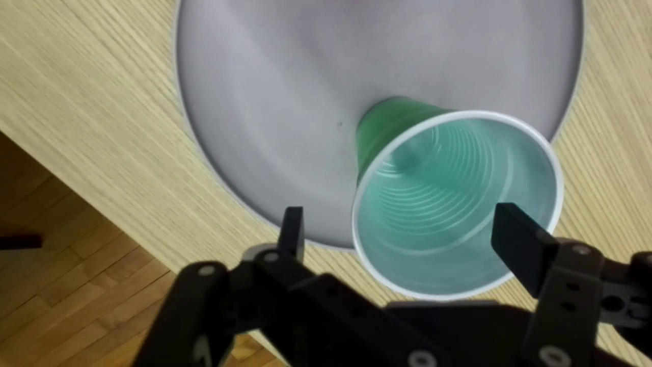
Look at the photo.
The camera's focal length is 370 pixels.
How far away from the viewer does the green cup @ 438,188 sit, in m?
0.245 meters
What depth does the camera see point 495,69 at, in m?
0.252 meters
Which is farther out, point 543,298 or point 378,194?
Point 378,194
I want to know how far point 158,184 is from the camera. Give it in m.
0.264 meters
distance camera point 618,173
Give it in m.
0.287 meters
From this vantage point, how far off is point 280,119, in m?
0.254 meters
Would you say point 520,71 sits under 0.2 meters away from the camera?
No
